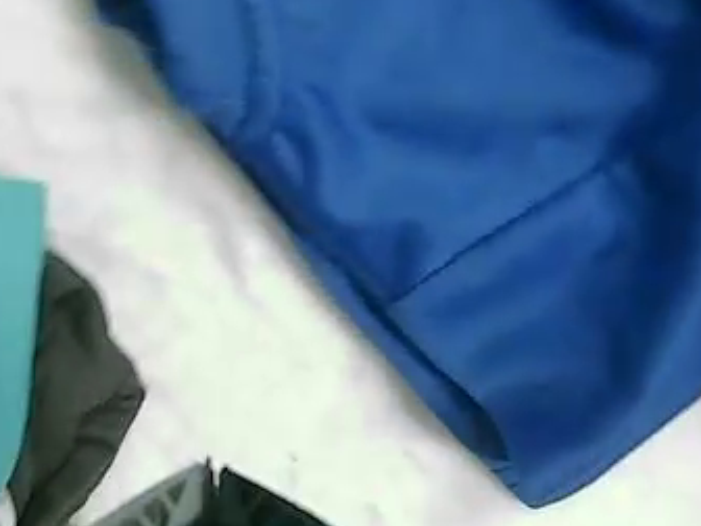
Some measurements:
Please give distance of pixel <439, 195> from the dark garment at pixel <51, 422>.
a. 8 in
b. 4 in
b
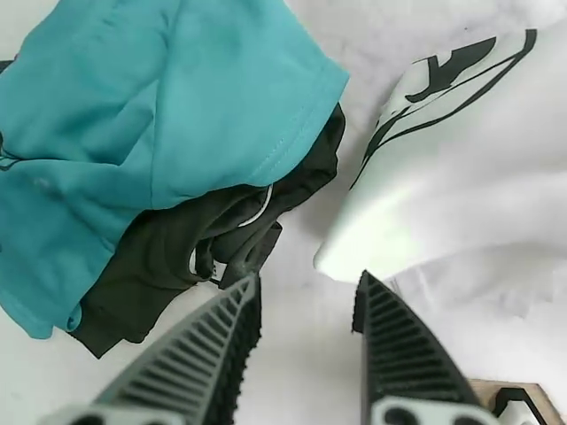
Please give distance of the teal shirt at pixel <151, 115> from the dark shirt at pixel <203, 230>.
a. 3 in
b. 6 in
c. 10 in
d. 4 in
a
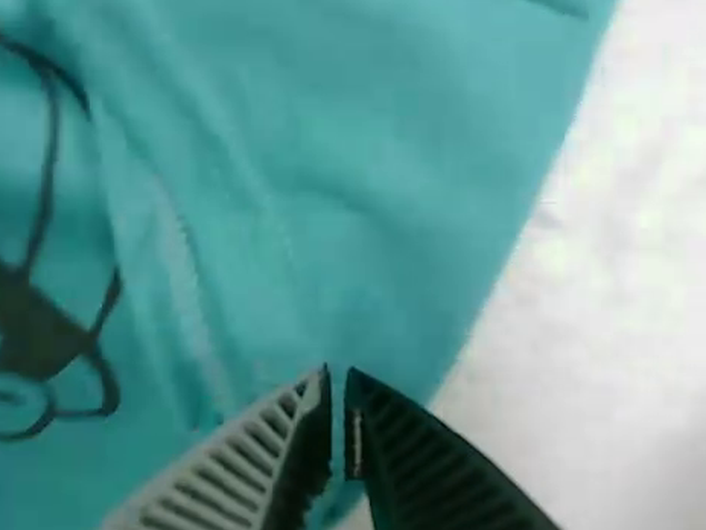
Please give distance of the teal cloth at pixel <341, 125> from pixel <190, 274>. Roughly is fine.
2 in.
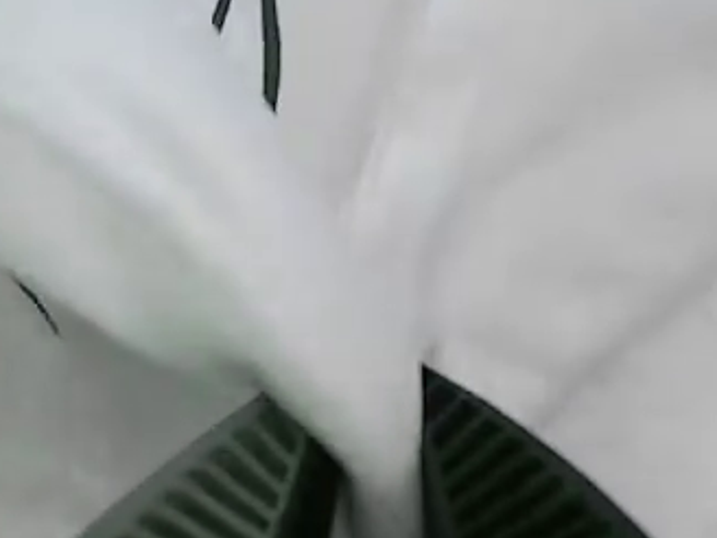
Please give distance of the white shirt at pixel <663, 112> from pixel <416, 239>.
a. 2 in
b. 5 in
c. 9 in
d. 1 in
a
